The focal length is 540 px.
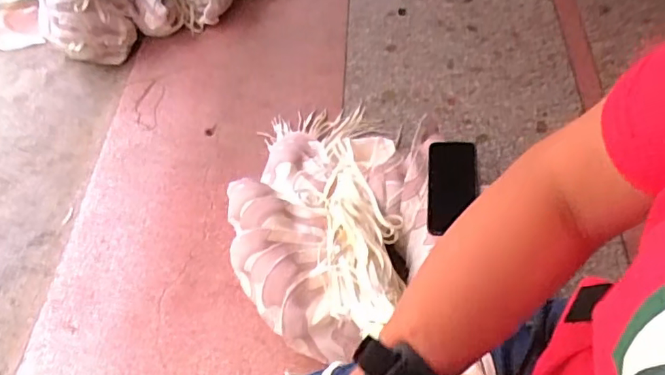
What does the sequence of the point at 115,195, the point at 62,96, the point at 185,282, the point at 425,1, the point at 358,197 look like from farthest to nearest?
the point at 425,1
the point at 62,96
the point at 115,195
the point at 185,282
the point at 358,197

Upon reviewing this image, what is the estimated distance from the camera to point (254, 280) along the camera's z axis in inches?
32.91

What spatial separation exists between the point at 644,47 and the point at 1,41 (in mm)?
1669

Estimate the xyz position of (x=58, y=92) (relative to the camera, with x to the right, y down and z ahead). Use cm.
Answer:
(-66.2, -22.8, 130.3)

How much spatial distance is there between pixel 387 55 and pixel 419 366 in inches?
43.71

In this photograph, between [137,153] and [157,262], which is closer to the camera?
[157,262]

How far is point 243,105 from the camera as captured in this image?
4.057 feet

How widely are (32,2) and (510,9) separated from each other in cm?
122.5

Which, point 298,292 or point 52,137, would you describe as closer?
point 298,292

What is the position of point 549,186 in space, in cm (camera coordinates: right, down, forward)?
(12.1, -0.1, 30.0)

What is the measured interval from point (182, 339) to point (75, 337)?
181mm

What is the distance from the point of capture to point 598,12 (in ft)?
4.570

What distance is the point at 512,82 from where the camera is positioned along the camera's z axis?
1268mm

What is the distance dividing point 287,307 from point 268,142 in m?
0.495

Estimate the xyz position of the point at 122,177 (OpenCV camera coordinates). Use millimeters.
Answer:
(-435, -21, 1115)

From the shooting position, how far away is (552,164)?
30.2cm

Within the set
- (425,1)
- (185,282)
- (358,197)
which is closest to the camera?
(358,197)

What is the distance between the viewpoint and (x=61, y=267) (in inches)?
39.55

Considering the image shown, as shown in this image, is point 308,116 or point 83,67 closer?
point 308,116

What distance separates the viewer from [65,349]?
904mm

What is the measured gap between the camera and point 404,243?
91.9 centimetres

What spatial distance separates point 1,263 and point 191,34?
70.7 cm

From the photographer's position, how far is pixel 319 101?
1.261 metres
